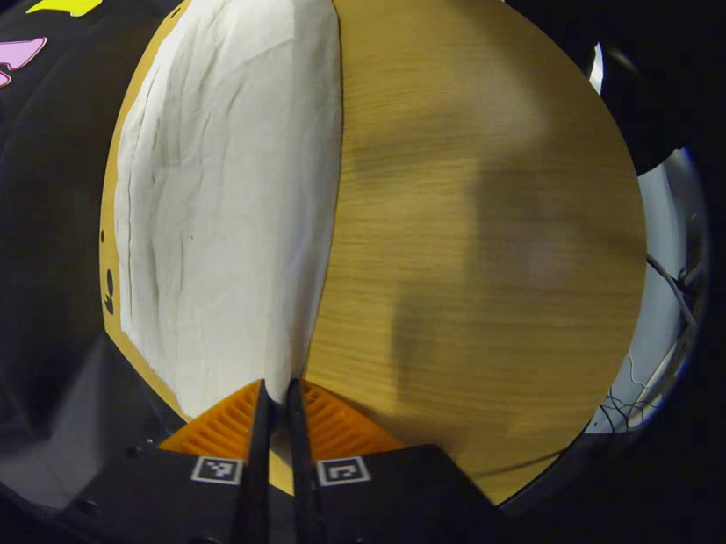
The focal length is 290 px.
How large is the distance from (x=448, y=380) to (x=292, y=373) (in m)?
0.07

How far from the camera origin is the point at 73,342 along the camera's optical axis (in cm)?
33.3

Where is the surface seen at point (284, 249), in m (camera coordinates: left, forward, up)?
(0.036, 0.125, 0.012)

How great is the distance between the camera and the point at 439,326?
0.335 ft

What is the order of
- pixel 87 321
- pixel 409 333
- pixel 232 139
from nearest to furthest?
1. pixel 409 333
2. pixel 232 139
3. pixel 87 321

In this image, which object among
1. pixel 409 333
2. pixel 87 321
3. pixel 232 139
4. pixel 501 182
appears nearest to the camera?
pixel 501 182

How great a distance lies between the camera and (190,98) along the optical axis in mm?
163

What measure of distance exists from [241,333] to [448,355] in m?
0.12

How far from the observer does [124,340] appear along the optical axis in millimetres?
321

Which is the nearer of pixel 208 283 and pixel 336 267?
pixel 336 267

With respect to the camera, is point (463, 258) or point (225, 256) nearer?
point (463, 258)

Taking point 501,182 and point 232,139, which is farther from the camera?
point 232,139

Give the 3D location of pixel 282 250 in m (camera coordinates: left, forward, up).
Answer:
(0.037, 0.126, 0.011)

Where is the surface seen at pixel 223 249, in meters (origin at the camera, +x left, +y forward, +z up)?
(0.085, 0.155, 0.015)

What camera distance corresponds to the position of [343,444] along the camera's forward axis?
8.3 centimetres

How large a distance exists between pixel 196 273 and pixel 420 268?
6.06 inches

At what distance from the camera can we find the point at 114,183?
1.143 feet

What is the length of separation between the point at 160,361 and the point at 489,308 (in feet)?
0.99

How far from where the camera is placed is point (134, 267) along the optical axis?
24.4 cm

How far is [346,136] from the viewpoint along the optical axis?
11.2 cm

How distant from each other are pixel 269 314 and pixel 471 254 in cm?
10.0

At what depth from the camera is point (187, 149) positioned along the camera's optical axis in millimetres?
170

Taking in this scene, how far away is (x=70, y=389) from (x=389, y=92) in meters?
0.75
